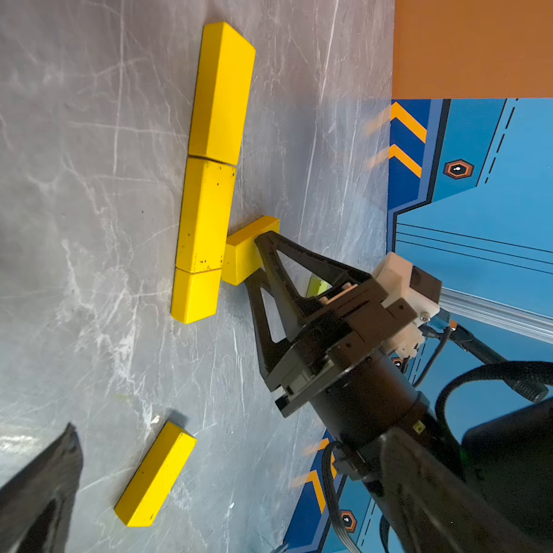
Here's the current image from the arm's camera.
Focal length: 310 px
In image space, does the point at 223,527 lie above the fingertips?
No.
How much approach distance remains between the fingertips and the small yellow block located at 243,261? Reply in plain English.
Along the tool axis, the small yellow block located at 243,261 sits beyond the tool tip by 13.9 centimeters.
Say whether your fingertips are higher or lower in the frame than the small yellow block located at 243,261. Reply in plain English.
In the frame, the fingertips appear lower than the small yellow block located at 243,261.
